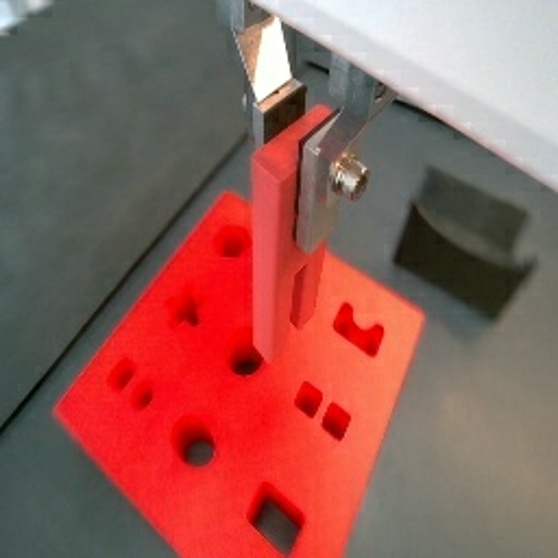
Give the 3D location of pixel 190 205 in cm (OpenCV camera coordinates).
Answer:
(-10.6, -7.3, 44.3)

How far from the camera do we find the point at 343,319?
1.071 feet

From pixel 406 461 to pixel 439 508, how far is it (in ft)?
0.118

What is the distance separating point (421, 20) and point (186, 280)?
11.41 inches

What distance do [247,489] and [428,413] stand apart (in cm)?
18.2

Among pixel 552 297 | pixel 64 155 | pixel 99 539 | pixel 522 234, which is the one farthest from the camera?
pixel 522 234

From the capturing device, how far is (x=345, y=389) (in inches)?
10.99

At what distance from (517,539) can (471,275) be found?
17.7cm

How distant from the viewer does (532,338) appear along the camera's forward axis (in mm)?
353

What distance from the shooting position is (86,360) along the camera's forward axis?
0.347m

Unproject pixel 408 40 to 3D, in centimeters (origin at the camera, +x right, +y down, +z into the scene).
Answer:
(2.6, -3.5, 6.5)

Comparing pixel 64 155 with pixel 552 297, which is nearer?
pixel 64 155

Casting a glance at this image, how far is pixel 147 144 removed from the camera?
406 mm

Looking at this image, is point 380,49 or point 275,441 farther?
point 275,441

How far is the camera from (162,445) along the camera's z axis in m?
0.260

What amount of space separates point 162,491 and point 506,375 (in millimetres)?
328

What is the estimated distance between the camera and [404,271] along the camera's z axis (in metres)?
0.394

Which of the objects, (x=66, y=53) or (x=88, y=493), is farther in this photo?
(x=66, y=53)

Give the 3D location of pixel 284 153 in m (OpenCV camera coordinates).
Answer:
(0.004, -0.034, 0.120)

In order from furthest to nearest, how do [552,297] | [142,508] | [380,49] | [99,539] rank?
[552,297] > [99,539] > [142,508] > [380,49]

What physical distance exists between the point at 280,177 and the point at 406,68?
0.174 ft

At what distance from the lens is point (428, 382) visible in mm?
333

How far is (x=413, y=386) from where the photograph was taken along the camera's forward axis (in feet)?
1.089
